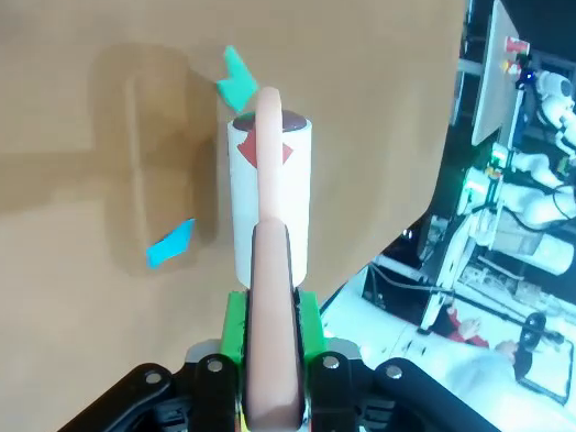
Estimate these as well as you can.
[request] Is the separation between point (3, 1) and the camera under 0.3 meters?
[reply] yes
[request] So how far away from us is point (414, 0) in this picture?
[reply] approximately 0.425 meters
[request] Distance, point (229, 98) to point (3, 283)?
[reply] approximately 0.167 meters
